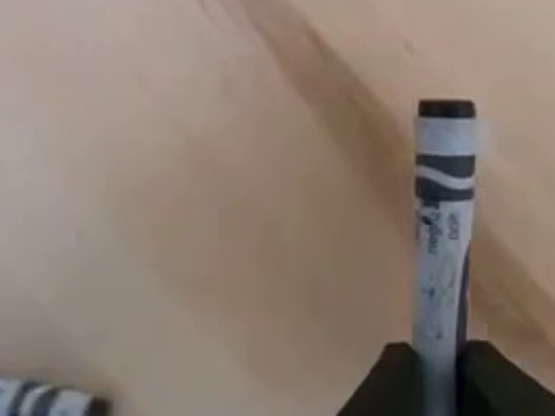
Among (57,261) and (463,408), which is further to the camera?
(57,261)

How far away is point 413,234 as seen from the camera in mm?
116

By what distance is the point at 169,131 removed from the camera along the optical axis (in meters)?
0.117

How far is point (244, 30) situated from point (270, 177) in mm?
24

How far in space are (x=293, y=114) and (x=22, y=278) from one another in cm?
5.3

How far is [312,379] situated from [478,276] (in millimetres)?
35

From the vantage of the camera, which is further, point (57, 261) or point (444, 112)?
point (57, 261)

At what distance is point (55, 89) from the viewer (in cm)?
11.8

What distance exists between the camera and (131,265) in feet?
0.394

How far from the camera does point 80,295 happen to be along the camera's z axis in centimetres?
12.1

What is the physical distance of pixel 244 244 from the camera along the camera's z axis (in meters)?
0.118

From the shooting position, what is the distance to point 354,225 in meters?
0.116

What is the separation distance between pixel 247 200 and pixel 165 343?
0.094 feet

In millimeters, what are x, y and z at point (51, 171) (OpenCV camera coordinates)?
(-36, -6, 119)

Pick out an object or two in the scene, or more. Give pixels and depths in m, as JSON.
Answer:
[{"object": "silver-grey crayon", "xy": [438, 269], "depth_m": 0.093}]

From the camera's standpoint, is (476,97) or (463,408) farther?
(476,97)

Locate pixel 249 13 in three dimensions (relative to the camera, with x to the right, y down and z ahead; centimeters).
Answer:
(-0.4, -3.1, 11.4)

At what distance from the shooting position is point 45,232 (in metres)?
0.121
